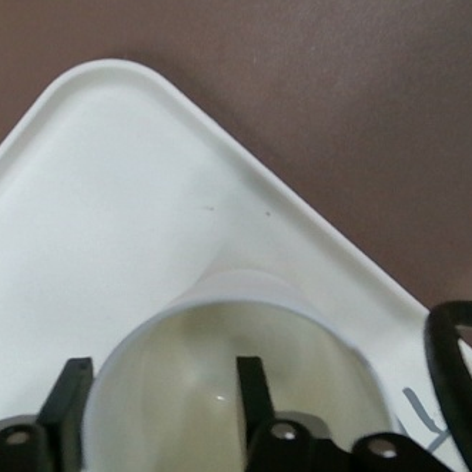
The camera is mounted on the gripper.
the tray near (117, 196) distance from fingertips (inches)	3.2
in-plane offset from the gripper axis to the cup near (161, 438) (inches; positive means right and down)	[-0.1, 1.1]
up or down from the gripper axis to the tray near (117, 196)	up
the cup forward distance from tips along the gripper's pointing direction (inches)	0.7
